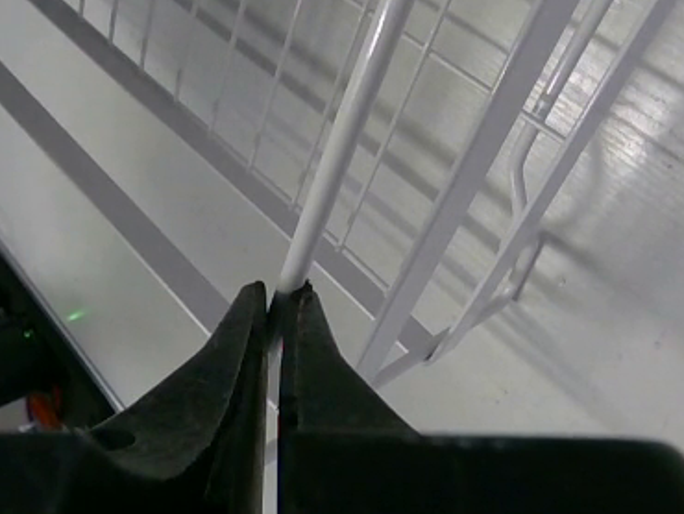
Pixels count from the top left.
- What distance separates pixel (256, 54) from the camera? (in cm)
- Estimated at 33.2 cm.
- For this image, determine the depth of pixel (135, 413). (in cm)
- Pixel (135, 413) sits about 8.4 cm away.
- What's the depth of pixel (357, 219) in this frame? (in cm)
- About 32.0 cm.
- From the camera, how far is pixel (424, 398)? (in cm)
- Around 32.6 cm.
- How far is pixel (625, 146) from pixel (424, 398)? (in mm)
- Around 145 mm.
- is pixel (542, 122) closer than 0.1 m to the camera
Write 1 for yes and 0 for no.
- 0
